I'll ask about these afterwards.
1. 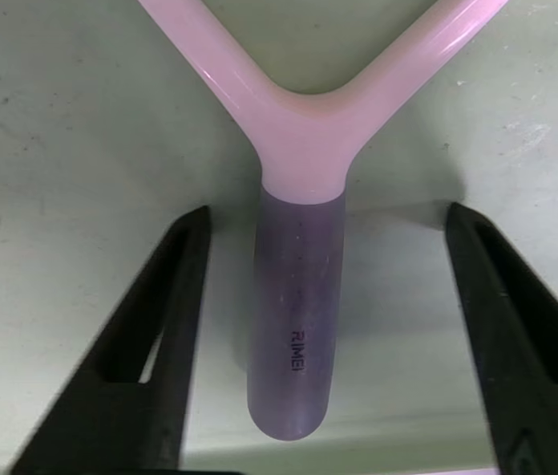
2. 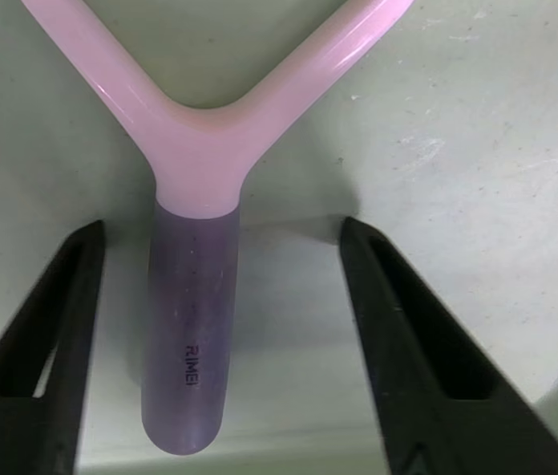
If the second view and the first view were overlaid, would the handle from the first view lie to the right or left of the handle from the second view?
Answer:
right
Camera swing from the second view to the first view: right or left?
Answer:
left
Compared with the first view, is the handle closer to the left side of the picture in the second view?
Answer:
yes
